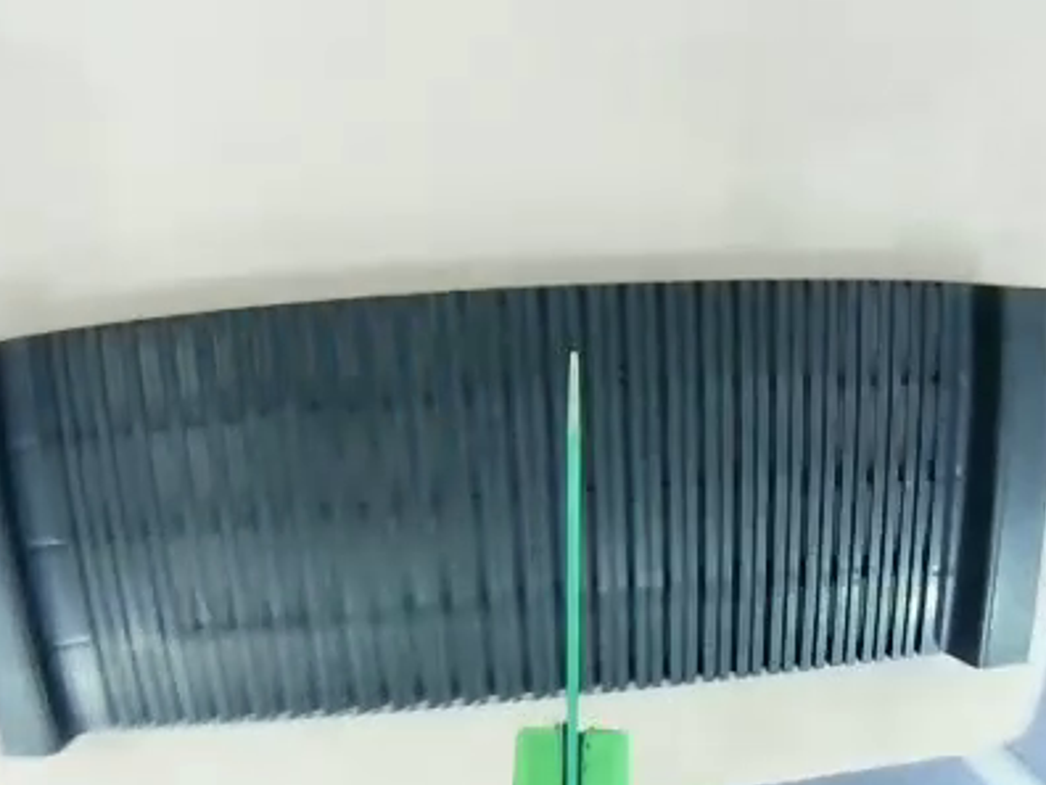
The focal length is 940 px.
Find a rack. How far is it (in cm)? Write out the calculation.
Pixel: (291, 532)
Endpoints: (480, 291), (518, 699)
Span in pixels = √((518 − 480)² + (699 − 291)²) = 410 px
Real span ≈ 17.7 cm
Distance from the camera = focal length × real span ÷ span in pixels = 940 × 17.7 ÷ 410 = 40.6 cm
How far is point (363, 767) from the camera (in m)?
0.432
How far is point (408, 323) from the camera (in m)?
0.361
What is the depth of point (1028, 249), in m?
0.407
